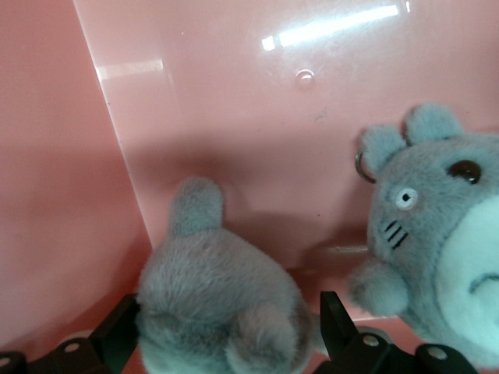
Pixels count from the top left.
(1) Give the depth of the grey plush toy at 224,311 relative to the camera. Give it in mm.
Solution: 125
